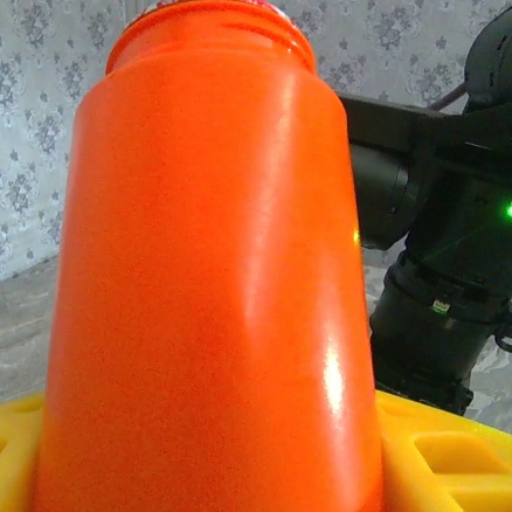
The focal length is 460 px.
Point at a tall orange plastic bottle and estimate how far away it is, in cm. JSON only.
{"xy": [212, 384], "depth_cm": 5.3}
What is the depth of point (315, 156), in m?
0.068
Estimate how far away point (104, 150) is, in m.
0.067
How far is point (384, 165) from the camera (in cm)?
21.0
